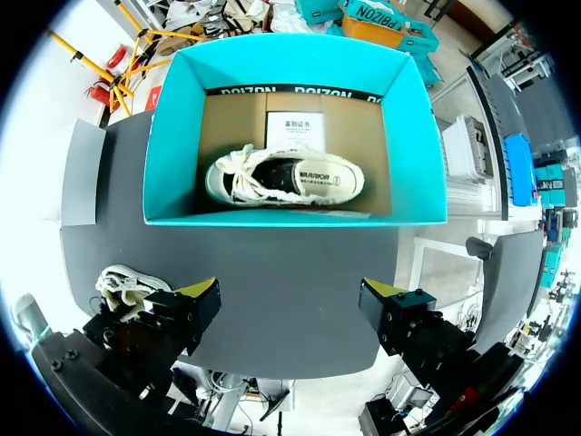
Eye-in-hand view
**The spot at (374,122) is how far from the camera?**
13.4 inches

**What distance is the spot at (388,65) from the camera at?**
9.0 inches

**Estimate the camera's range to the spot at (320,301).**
13.9 inches

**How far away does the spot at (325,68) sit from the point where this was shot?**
10.4 inches

